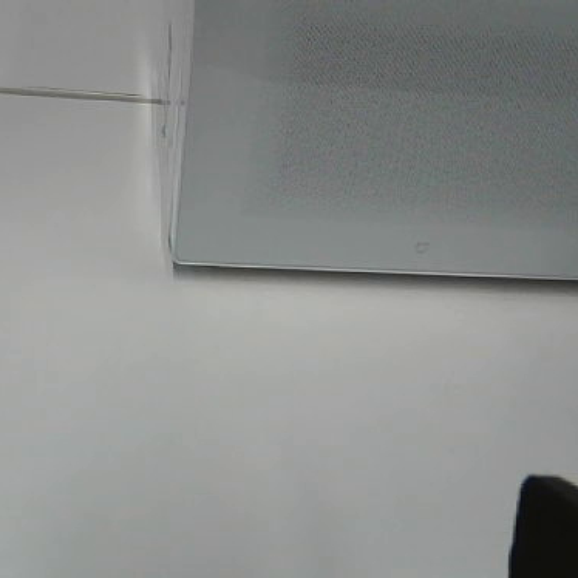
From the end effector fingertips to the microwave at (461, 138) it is 0.40 m.
